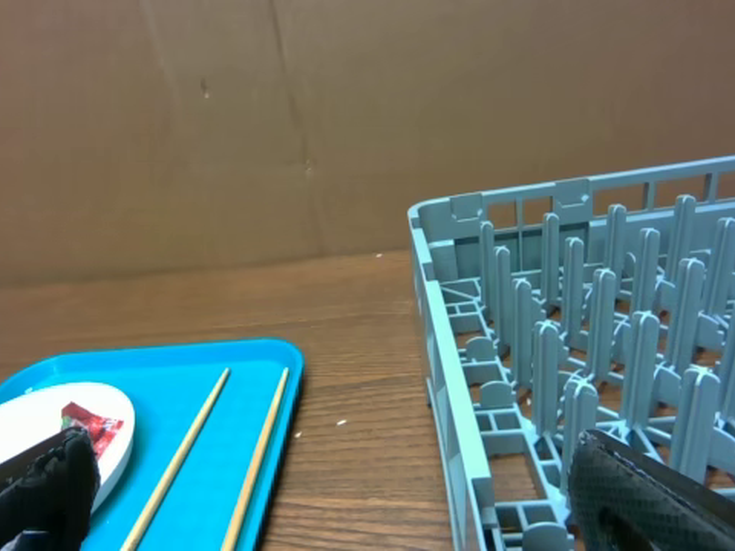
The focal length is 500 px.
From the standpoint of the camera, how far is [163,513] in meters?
0.309

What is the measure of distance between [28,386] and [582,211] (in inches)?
21.54

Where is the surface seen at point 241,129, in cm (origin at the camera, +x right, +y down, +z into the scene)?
(-15.0, -17.3, 57.8)

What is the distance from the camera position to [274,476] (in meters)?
0.329

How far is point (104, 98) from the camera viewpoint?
57.9 cm

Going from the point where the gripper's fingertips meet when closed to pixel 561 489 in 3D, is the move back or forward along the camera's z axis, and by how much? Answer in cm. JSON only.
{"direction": "forward", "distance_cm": 17.4}

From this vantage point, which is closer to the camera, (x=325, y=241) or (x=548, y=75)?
(x=548, y=75)

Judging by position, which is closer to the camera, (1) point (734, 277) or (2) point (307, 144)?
(1) point (734, 277)

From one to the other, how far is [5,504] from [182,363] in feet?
1.359

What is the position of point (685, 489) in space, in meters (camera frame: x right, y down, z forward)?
(0.044, 0.030, 0.073)

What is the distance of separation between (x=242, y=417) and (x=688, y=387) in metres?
0.291

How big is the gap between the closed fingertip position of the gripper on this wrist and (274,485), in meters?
0.255

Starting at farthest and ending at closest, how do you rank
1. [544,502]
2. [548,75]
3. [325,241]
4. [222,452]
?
[325,241] → [548,75] → [222,452] → [544,502]

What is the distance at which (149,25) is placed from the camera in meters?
0.534

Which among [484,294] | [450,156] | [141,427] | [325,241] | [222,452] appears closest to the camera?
[222,452]

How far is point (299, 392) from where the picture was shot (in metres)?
0.404

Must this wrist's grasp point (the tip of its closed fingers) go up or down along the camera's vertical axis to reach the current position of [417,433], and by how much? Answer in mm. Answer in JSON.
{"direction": "down", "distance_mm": 75}

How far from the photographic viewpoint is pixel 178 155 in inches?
23.70

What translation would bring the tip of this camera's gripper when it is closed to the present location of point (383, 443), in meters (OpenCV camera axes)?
(0.018, 0.081, 0.249)

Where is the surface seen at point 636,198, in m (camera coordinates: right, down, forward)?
(0.242, -0.070, 0.465)

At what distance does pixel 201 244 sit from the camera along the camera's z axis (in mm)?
657

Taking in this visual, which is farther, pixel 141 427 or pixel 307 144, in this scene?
pixel 307 144

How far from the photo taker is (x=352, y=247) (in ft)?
2.087

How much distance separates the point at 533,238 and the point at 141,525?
38.9 centimetres

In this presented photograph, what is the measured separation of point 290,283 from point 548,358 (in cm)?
36.9

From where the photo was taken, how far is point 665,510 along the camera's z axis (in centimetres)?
7.2

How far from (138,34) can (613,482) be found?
62.5 cm
